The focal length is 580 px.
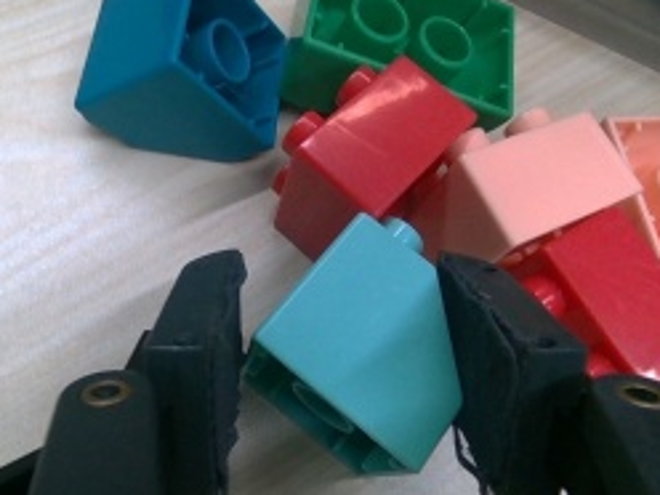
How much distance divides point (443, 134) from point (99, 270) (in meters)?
0.074

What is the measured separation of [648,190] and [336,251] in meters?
0.081

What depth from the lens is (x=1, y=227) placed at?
117 millimetres

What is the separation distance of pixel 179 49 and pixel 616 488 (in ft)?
0.310

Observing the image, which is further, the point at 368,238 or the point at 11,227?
the point at 11,227

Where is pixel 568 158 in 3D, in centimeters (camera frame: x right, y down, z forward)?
(4.5, -1.7, 11.3)

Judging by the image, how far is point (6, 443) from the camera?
10.1 cm

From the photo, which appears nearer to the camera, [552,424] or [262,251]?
[552,424]

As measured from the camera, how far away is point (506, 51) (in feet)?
0.429

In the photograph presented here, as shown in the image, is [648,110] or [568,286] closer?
[568,286]

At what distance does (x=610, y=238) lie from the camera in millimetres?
108

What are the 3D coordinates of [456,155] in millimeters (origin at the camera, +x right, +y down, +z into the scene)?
(24, -17, 112)

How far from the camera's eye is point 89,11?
0.142 metres

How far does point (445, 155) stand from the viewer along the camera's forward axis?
0.371 feet

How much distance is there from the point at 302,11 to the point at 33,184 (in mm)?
69

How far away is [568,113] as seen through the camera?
0.160 metres

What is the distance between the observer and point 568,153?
0.371 feet
